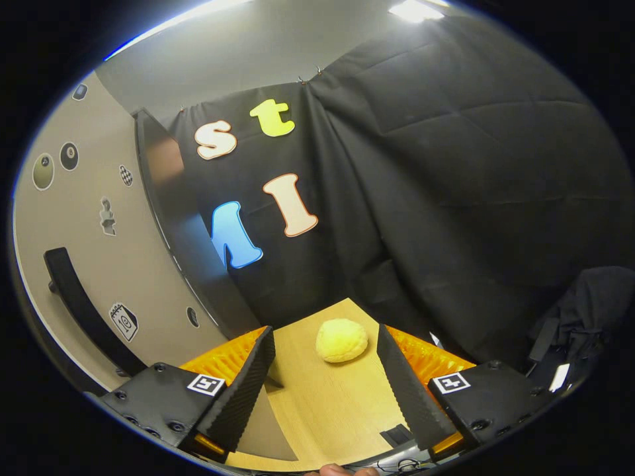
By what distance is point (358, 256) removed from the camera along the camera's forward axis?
0.94m

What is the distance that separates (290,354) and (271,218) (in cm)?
62.9

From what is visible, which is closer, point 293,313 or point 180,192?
point 180,192

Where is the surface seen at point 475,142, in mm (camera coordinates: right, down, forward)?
(526, -372, 498)

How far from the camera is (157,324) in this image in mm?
200

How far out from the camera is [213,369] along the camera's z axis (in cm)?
7.8

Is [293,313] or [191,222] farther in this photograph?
[293,313]

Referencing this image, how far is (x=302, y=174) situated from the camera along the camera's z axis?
3.038ft

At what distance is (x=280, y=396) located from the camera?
0.46m

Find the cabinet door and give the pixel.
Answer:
[98,251]

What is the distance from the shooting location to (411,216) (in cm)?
74.4

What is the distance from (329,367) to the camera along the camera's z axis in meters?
0.55

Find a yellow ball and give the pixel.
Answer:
(342, 340)

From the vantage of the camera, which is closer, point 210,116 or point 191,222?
point 191,222

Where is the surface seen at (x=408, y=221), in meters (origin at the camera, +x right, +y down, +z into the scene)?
(0.347, -0.075, 0.756)

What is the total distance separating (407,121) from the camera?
62.6 cm

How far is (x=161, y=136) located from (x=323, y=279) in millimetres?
902

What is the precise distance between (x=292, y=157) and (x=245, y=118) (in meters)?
0.36

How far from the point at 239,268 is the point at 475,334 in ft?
3.53
